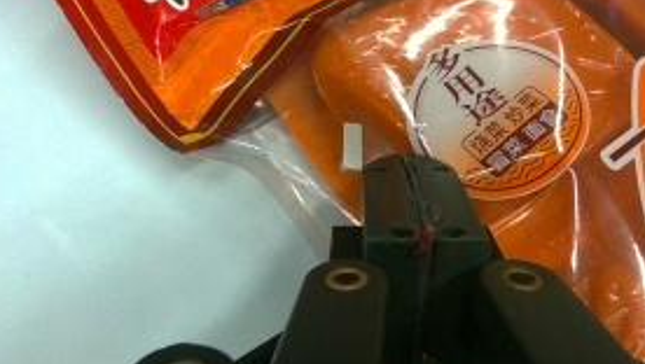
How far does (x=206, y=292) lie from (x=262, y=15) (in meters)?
0.061

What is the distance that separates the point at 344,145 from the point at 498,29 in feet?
0.132

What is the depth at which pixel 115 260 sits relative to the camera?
120 mm

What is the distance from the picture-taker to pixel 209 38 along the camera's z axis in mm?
114

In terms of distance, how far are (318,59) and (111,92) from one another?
0.063 metres

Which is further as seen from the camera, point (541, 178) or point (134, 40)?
point (134, 40)

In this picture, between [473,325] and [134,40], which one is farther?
[134,40]

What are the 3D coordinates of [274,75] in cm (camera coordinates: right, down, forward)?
(-1.0, -2.3, 10.9)

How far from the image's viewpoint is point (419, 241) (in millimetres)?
76

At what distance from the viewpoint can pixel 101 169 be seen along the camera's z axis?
13.0cm

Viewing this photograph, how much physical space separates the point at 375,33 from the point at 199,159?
5.4 centimetres

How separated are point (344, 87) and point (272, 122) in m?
0.018

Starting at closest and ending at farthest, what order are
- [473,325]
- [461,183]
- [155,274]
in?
1. [473,325]
2. [461,183]
3. [155,274]

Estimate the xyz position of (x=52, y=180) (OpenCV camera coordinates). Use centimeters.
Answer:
(-6.6, 0.0, 13.0)

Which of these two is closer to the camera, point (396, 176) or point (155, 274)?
point (396, 176)

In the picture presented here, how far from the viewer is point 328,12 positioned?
0.108 m

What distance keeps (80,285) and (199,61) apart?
5.7 centimetres

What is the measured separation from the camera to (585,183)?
0.299 ft

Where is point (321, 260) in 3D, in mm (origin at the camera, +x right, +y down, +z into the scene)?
(0, 16, 106)

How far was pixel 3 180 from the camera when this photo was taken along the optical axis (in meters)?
0.131

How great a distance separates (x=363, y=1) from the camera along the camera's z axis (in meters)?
0.110

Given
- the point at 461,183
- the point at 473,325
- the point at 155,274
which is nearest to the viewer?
the point at 473,325

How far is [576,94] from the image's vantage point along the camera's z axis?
96 mm
